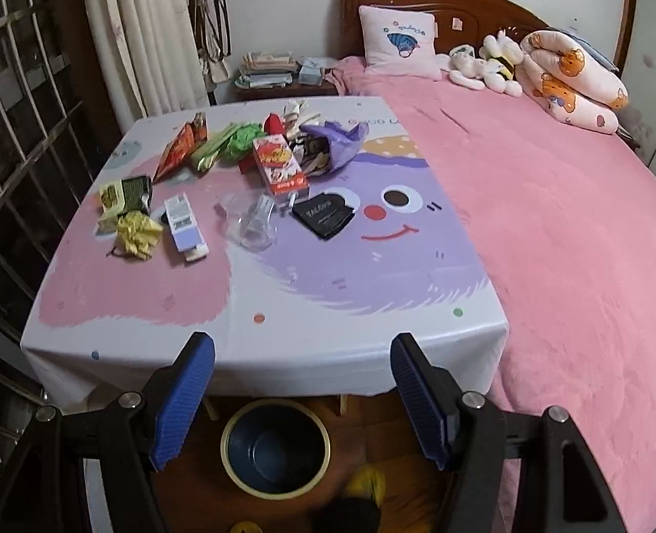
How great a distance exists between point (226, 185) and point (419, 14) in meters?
1.382

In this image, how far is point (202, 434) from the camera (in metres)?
0.776

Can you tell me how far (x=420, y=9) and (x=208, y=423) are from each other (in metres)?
1.942

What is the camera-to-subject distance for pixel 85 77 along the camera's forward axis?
2.027 ft

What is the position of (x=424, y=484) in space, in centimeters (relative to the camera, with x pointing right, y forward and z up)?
(29.8, 73.2, -64.3)

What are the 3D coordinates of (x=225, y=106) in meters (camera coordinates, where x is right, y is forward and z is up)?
(-0.255, 0.697, 0.408)

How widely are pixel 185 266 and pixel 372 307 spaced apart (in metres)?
0.247

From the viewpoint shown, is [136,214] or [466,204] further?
[466,204]

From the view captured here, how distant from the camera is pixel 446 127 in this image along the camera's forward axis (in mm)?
910

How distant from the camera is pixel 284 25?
1238mm

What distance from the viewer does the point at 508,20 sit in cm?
112.6

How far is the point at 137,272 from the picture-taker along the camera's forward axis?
1.247 feet

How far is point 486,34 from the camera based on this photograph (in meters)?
1.201

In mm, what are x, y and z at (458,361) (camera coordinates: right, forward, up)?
(176, 384, -127)

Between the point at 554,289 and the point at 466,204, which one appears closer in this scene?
the point at 554,289

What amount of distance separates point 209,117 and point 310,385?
2.098 ft

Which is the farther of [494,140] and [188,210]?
[494,140]

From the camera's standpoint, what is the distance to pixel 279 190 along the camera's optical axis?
0.433 metres

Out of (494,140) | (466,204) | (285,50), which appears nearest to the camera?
(466,204)

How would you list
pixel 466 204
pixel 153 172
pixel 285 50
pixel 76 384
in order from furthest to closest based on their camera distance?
pixel 285 50 → pixel 466 204 → pixel 153 172 → pixel 76 384

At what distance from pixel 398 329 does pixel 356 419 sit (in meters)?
0.632

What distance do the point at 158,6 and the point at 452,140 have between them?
1.021 m

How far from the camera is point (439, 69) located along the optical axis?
4.028 feet
